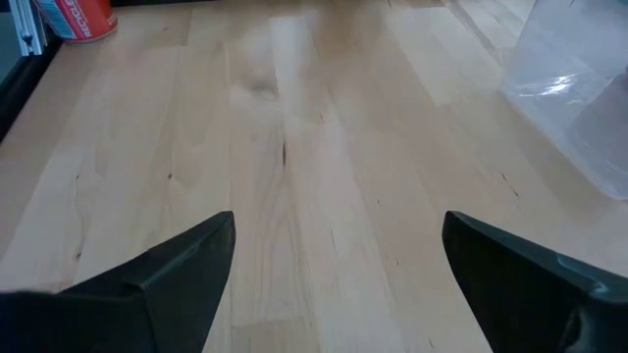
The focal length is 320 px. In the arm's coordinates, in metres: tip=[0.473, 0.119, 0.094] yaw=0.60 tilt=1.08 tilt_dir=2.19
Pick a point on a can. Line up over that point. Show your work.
Can: at (78, 15)
Spot straight below the gripper: (336, 318)
Offset right in the image ≈ -0.256 m
Offset up in the image ≈ 0.283 m
Image right, in the arm's axes = (cos(yaw), sin(yaw)) = (cos(0.60), sin(0.60)) = (0.825, 0.565)
Image up, in the arm's axes = (-sin(yaw), cos(yaw)) = (-0.565, 0.825)
Move = offset right × image right + offset up × image up = -0.256 × (0.825, 0.565) + 0.283 × (-0.565, 0.825) = (-0.371, 0.089) m
Target = tip + move = (0.473, 0.119) + (-0.371, 0.089) = (0.102, 0.208) m
Distance to move = √((-0.371)² + 0.089²) = 0.382 m
Lined up to begin with (within 0.02 m)? 0.382 ≥ 0.02, so no
